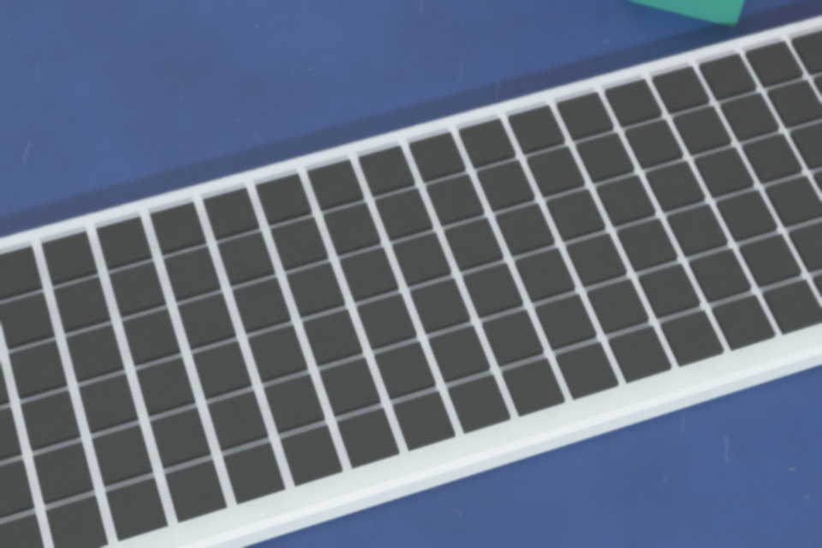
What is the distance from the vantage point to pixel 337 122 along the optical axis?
561mm

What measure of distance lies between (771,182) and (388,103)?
144mm

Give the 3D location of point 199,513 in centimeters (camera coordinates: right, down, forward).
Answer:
(-6.6, 7.5, 46.8)

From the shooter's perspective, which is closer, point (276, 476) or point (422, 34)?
point (276, 476)

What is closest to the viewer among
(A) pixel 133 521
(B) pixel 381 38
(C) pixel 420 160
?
(A) pixel 133 521

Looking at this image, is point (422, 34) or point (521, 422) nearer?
point (521, 422)

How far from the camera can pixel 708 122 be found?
0.54 m

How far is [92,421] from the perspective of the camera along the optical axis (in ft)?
1.58

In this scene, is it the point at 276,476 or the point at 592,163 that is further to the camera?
the point at 592,163

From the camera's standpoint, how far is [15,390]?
1.607 ft

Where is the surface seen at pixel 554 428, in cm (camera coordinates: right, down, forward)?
(4.7, 5.0, 48.7)

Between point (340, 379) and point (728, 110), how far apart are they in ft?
0.58

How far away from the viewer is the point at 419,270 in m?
0.51

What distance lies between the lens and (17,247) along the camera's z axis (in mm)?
516

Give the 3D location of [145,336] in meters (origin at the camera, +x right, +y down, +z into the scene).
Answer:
(-0.088, 0.021, 0.497)

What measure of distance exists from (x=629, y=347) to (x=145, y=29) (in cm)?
22.7

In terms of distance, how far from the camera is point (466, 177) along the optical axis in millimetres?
530

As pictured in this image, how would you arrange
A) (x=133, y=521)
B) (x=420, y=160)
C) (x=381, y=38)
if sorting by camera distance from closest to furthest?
(x=133, y=521)
(x=420, y=160)
(x=381, y=38)

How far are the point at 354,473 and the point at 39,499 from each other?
0.325 ft

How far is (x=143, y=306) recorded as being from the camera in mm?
503

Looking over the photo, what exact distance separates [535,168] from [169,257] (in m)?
0.13

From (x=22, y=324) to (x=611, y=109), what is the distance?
222mm

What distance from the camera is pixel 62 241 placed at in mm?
514
